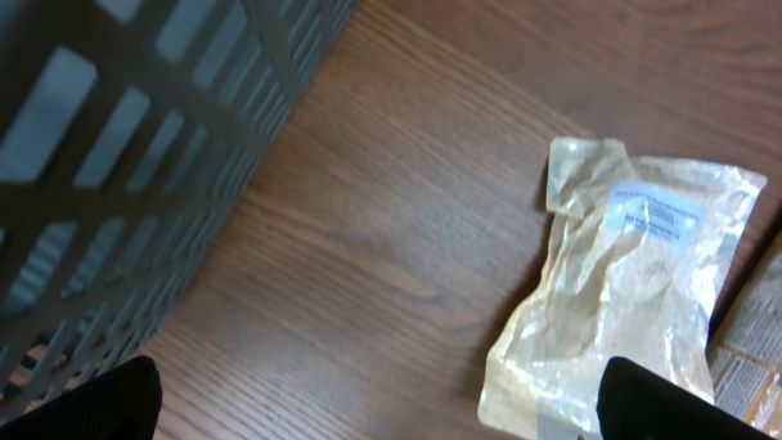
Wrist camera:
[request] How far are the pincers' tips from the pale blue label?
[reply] About 27.1 cm from the pale blue label.
